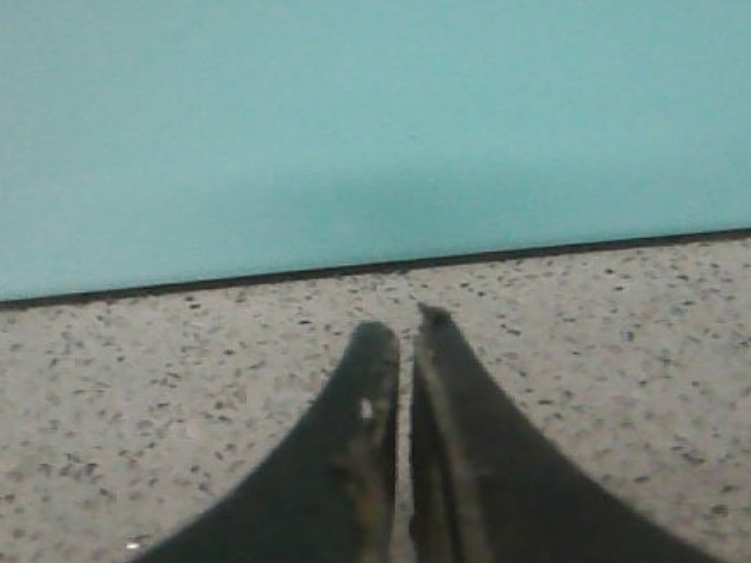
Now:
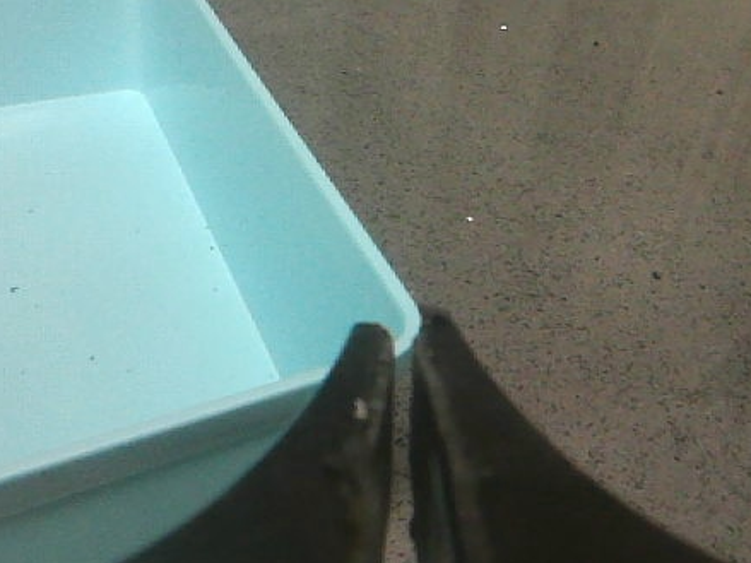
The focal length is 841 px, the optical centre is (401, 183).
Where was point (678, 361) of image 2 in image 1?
out of view
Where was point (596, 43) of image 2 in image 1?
out of view
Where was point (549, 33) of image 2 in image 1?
out of view
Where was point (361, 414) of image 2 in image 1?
on the gripper
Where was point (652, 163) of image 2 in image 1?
out of view
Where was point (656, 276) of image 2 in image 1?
out of view
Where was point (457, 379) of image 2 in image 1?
on the gripper
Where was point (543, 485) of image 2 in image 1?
on the gripper
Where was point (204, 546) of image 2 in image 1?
on the gripper
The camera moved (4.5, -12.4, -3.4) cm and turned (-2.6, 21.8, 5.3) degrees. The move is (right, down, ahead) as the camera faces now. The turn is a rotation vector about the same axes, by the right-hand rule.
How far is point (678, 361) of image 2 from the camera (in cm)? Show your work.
Same point in image 1: out of view, so can't triangulate
Depth ≈ 36.1 cm
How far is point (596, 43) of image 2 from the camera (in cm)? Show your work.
Same point in image 1: out of view, so can't triangulate
Depth ≈ 60.5 cm
